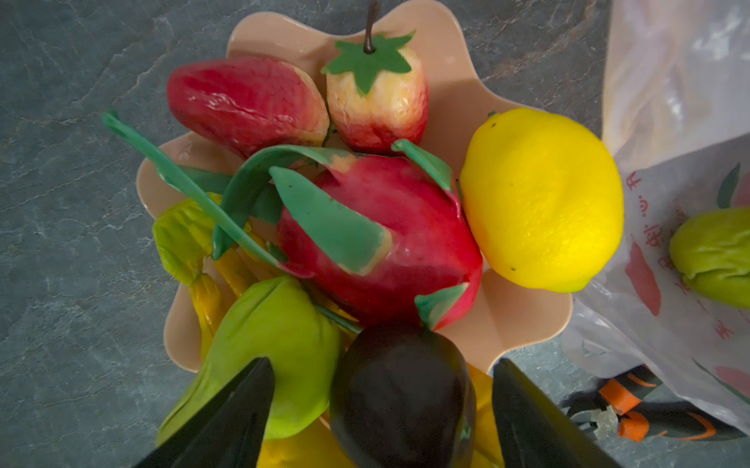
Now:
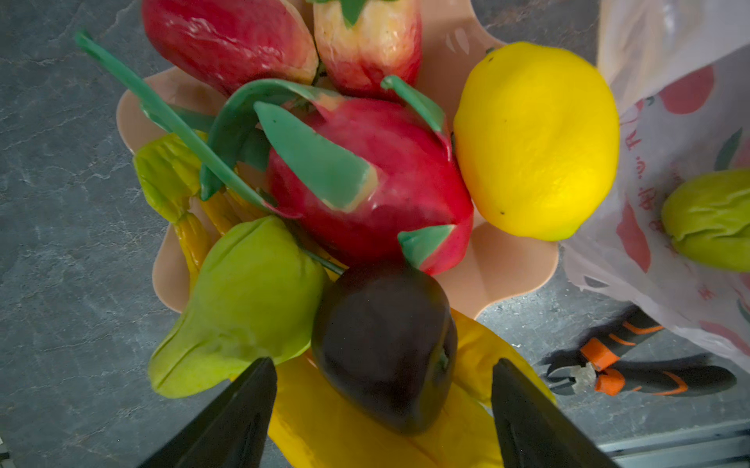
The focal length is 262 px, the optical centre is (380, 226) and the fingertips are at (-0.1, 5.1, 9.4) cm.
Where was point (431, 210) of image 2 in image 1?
[443, 267]
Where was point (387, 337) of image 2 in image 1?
[408, 407]
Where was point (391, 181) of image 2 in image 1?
[404, 241]
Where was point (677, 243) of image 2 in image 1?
[688, 280]
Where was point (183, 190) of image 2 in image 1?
[198, 252]
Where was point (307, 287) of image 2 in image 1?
[325, 351]
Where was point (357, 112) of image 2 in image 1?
[369, 173]
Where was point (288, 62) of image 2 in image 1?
[301, 127]
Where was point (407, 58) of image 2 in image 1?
[416, 121]
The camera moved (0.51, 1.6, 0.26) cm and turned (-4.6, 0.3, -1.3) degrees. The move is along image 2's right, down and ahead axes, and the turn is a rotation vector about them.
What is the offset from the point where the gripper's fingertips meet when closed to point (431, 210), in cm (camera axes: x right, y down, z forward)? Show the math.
Same point in image 1: (443, 267)
Lens distortion: small, but non-square pixels can throw off triangulation
Depth by eye ~ 12.2 cm
Right of the camera = (x - centre x) * depth / focal length = (431 - 380) * 12.2 / 262 = 2.4 cm
Down from the camera = (y - centre y) * depth / focal length = (210 - 226) * 12.2 / 262 = -0.7 cm
From the fingertips = (right, down, depth) - fingertips = (2.4, -0.7, 12.2) - (-0.1, 5.1, 9.4) = (2.5, -5.8, 2.8) cm
If I closed now, would that point be between the fingertips? no
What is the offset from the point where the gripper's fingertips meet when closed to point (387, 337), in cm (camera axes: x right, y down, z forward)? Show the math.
Same point in image 1: (408, 407)
Lens distortion: small, but non-square pixels can throw off triangulation
Depth by eye ~ 9.4 cm
Right of the camera ~ 0.3 cm
Down from the camera ~ 3.7 cm
From the fingertips = (right, down, depth) - fingertips = (0.3, 3.7, 9.4) - (-0.1, 5.1, 9.4) = (0.4, -1.4, 0.0) cm
If I closed now, would that point be between the fingertips? maybe
